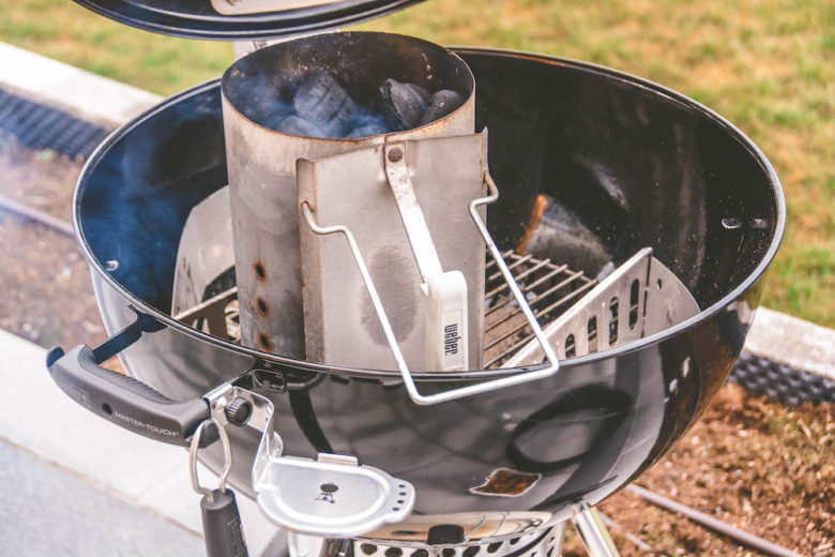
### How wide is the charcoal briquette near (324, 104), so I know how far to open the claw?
A gripper closing on the charcoal briquette near (324, 104) needs an opening of about 5.5 centimetres.

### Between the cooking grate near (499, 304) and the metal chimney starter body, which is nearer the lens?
Checking the metal chimney starter body against the cooking grate near (499, 304), the one with less depth is the metal chimney starter body.

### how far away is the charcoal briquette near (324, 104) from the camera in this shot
The charcoal briquette near (324, 104) is at a depth of 114.0 centimetres.

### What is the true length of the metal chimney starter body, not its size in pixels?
Tip to tip, the metal chimney starter body measures about 27.2 centimetres.

